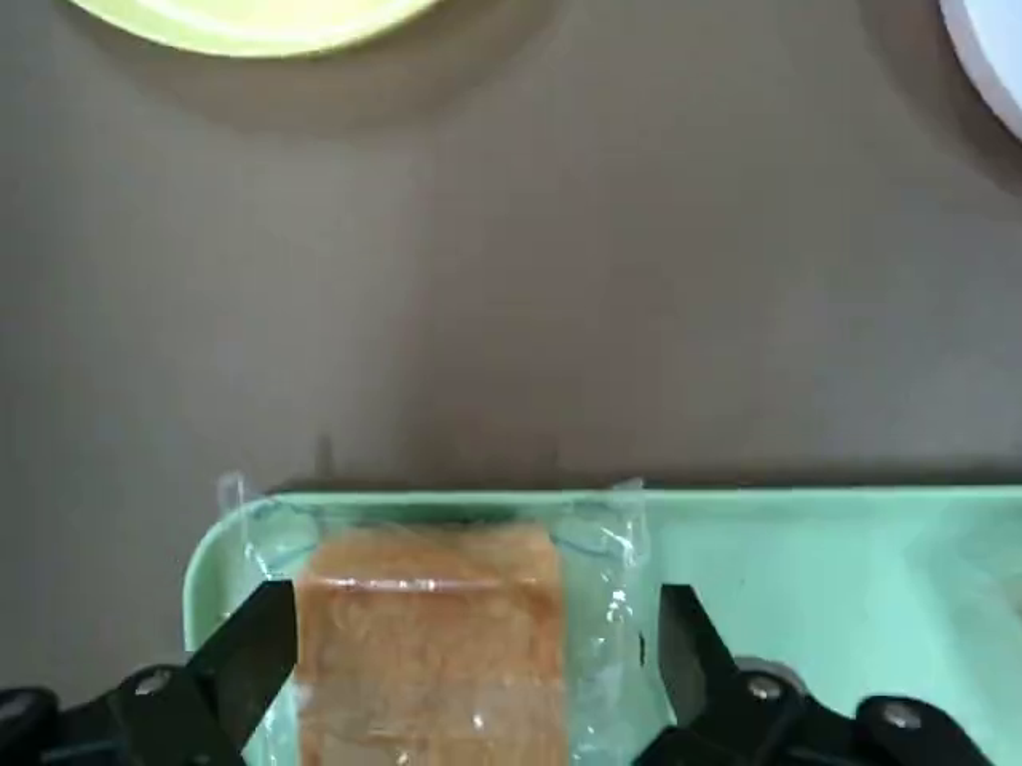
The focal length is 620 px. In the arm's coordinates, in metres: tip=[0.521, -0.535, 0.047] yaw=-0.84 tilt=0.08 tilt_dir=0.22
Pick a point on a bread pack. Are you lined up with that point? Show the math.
Bread pack: at (428, 616)
Where the gripper would land: (481, 589)
Gap right in the image ~ -0.013 m
Gap up in the image ~ -0.007 m
Image right, in the arm's axes = (cos(yaw), sin(yaw)) = (cos(-0.84), sin(-0.84)) = (0.667, -0.745)
Image up, in the arm's axes = (-sin(yaw), cos(yaw)) = (0.745, 0.667)
Move = gap right * image right + gap up * image up = -0.013 * (0.667, -0.745) + (-0.007) * (0.745, 0.667) = (-0.014, 0.005) m
New position = tip + move = (0.521, -0.535) + (-0.014, 0.005) = (0.507, -0.530) m
Distance to move = sqrt((-0.014)**2 + 0.005**2) = 0.015 m
Lined up (within 0.02 m)? 0.015 < 0.02, so yes
